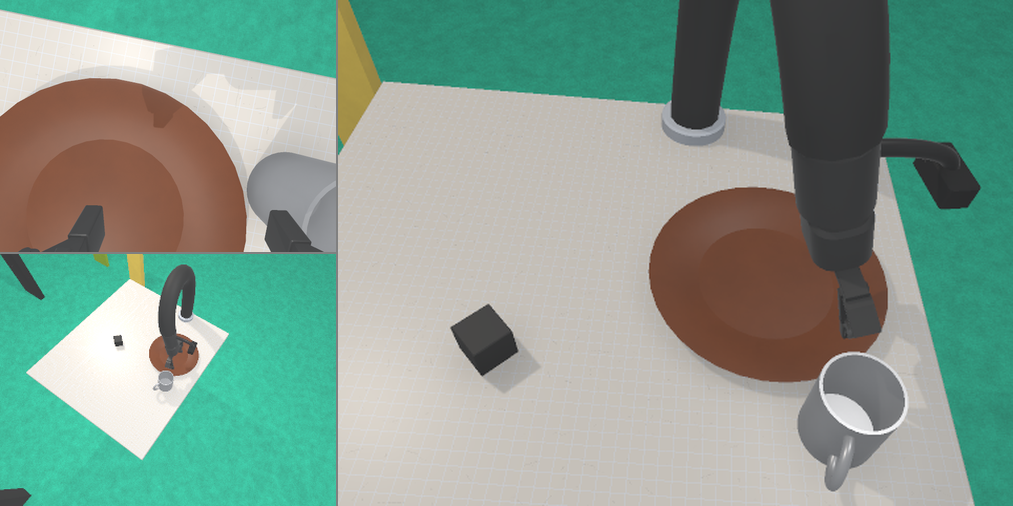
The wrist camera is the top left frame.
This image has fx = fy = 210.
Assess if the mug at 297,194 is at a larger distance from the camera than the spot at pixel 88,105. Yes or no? no
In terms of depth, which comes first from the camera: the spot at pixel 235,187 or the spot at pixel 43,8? spot at pixel 235,187
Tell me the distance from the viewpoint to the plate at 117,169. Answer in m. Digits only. 0.200
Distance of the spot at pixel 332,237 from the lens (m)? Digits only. 0.170
